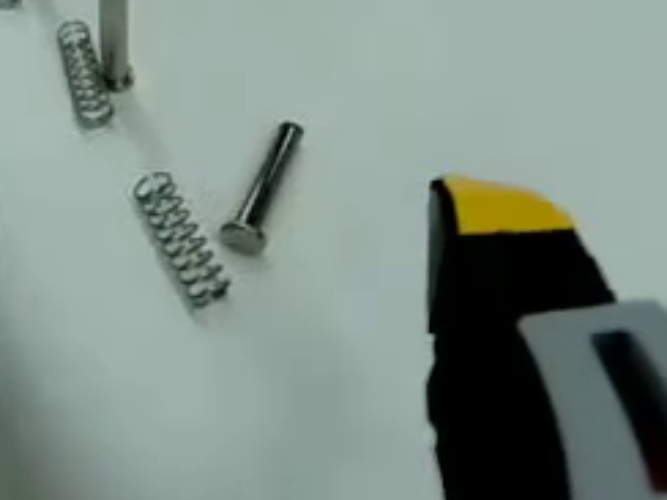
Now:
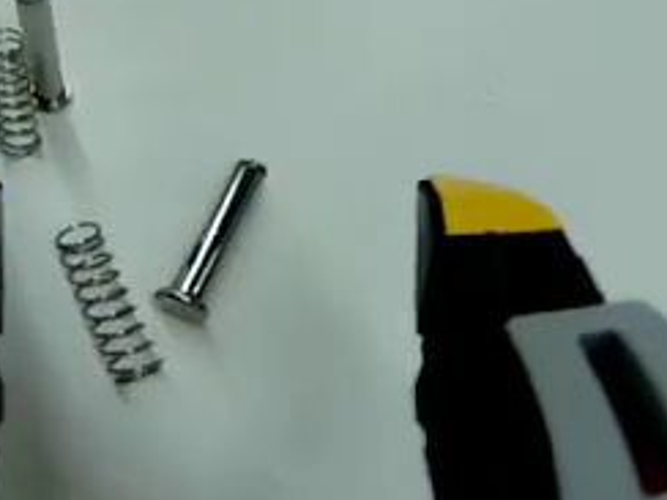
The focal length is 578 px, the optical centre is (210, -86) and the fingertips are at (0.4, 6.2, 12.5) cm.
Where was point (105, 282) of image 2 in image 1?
[178, 222]
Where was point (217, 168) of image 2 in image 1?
[262, 129]
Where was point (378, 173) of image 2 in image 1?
[396, 163]
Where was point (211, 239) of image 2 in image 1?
[264, 182]
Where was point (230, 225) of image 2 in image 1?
[278, 173]
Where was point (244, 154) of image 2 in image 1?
[284, 119]
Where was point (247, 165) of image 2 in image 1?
[288, 125]
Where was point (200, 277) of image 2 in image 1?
[257, 210]
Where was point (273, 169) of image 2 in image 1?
[306, 132]
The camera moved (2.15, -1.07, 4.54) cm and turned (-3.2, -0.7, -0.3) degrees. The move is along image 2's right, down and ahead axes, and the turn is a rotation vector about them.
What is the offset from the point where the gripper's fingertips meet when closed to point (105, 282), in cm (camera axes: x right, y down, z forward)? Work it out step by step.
In image 1: (178, 222)
Lens distortion: too large to triangulate
Depth ≈ 14.9 cm
Right of the camera ≈ -3.2 cm
Down from the camera ≈ 11.3 cm
From the fingertips = (right, down, depth) − fingertips = (-3.2, 11.3, 14.9) − (0.4, 6.2, 12.5) = (-3.6, 5.1, 2.4) cm
Between the fingers? no
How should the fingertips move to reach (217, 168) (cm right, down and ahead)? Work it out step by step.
In image 1: (262, 129)
Lens distortion: significant, but it mostly cancels in the depth
Corrected for the turn = (262, 129) rotated by (3.2, 0.7, 0.3) degrees = (267, 93)
Shift in y = 93 − 168 = -75 px
Pixels from centre = 93 − (-86) = 179 px
Depth = (focal length × move down − pixels from centre × move ahead) / shift = (578 × (-1.07) − 179 × 4.54) / (-75) = (-618.46 − 812.66) / (-75) = -1431.12 / (-75) = 19.1 cm
Right of the camera ≈ 0.2 cm
Down from the camera ≈ 9.0 cm
From the fingertips = (right, down, depth) − fingertips = (0.2, 9.0, 19.1) − (0.4, 6.2, 12.5) = (-0.2, 2.8, 6.6) cm
Between the fingers? no
